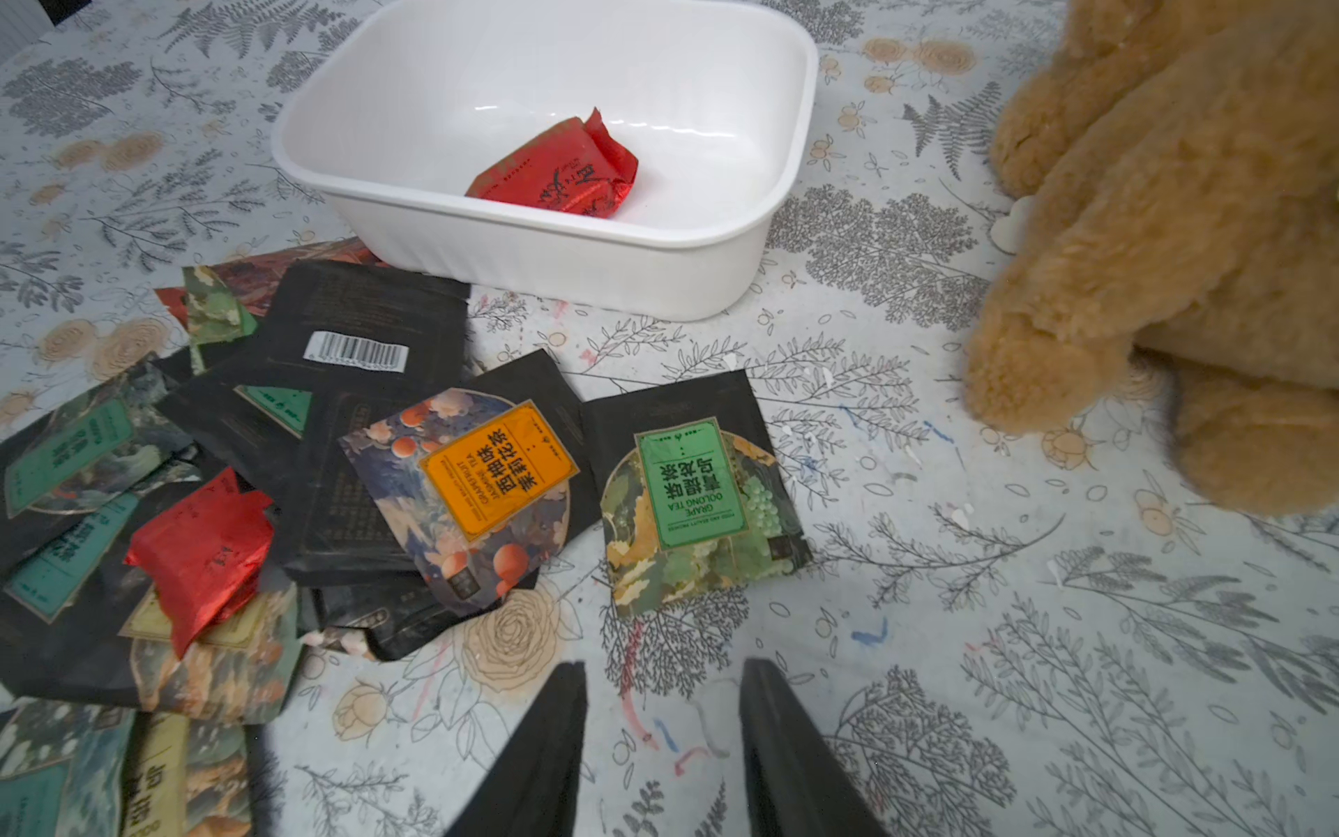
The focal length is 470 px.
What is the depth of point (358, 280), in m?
0.23
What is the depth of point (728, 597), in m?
0.18
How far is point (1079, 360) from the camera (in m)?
0.17
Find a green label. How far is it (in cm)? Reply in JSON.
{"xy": [685, 463], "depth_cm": 20.1}
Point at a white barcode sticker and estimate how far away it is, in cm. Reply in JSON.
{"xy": [332, 347], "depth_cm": 20.0}
